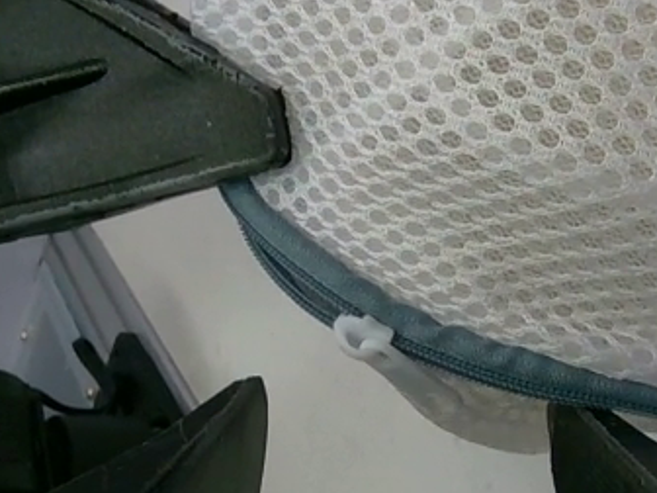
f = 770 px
[request] Between the surface at column 618, row 55 and the surface at column 114, row 63, which is further from where the shot was taken? Reply in plain English.
[reply] Between the surface at column 114, row 63 and the surface at column 618, row 55, the greater distance from the camera belongs to the surface at column 114, row 63.
[request] hey which is further back, the surface at column 317, row 126 or the surface at column 34, row 394
Reply in plain English.
[reply] Measured from the camera, the farther of the surface at column 317, row 126 and the surface at column 34, row 394 is the surface at column 34, row 394.
[request] I need to know if the surface at column 34, row 282 is closer than 100 cm to the camera.
[reply] Yes
[request] What's the distance from my viewpoint to the surface at column 560, row 126, in centimetres? Reply in plain English.
[reply] Looking through the camera, the surface at column 560, row 126 is about 10.9 cm away.
